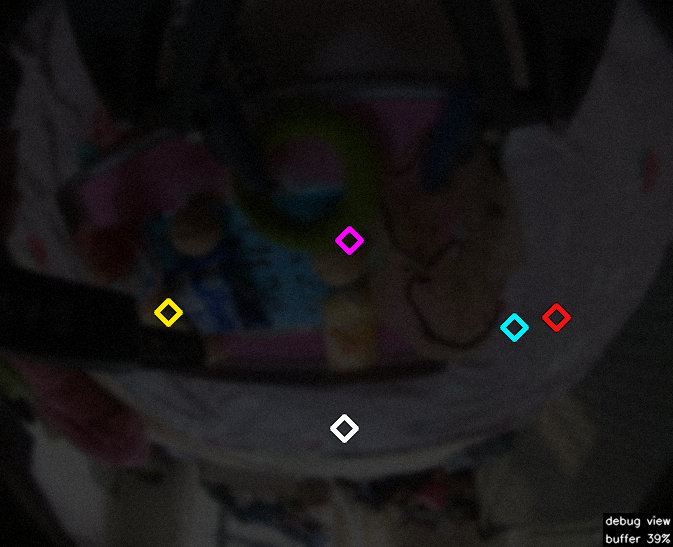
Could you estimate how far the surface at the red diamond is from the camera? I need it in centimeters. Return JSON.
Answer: {"result_cm": 21.9}
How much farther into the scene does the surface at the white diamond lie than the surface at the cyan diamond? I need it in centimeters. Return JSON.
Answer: {"result_cm": 13.4}
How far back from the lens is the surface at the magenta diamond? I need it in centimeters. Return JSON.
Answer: {"result_cm": 14.3}
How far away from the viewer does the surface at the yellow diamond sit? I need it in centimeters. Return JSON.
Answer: {"result_cm": 17.6}
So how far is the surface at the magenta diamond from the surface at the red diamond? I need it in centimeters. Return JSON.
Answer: {"result_cm": 27.0}
